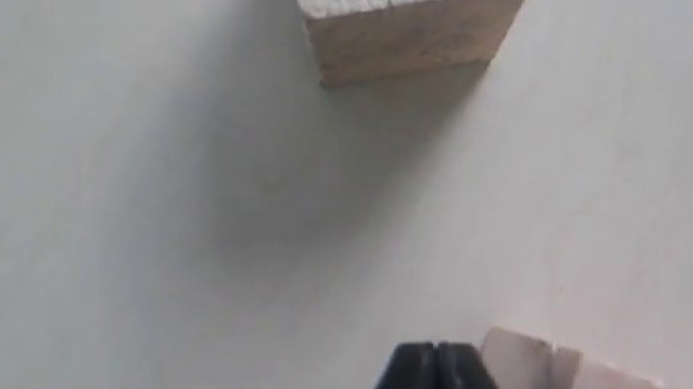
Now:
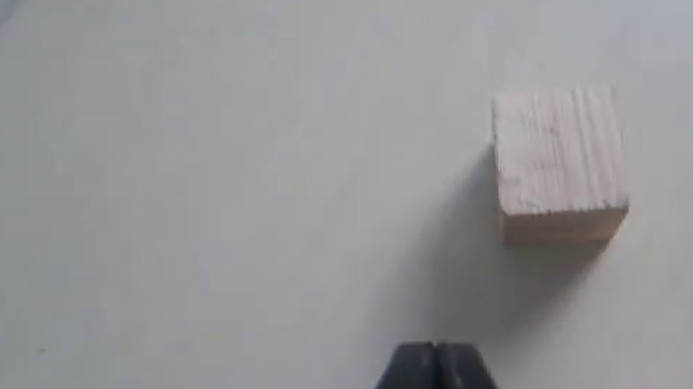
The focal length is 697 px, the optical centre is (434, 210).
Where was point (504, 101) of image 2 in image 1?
out of view
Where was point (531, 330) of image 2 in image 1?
[387, 216]
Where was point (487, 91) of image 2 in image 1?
out of view
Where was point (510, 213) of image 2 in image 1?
[319, 16]
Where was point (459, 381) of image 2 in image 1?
on the gripper
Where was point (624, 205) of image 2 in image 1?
out of view
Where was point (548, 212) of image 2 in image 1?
[390, 6]
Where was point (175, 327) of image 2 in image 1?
out of view
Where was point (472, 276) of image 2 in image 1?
[280, 142]
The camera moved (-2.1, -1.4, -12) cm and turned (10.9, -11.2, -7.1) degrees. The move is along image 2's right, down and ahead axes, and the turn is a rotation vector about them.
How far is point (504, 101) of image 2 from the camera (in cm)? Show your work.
In image 1: out of view, so can't triangulate
Depth by eye ≈ 28.5 cm
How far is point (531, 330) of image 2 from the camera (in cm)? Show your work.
In image 1: (387, 216)
Lens distortion: small
With the camera's turn undone = (387, 216) rotated by (-10.9, 11.2, 7.1) degrees = (515, 354)
Parallax in y = 354 - 330 = 24 px
Pixels from centre = 354 - 210 = 144 px
Depth = (focal length · move down - pixels from centre · move ahead) / parallax = (697 · (-1.4) - 144 · (-12)) / 24 = (-975.8 - (-1728)) / 24 = 752.2 / 24 = 31.3 cm
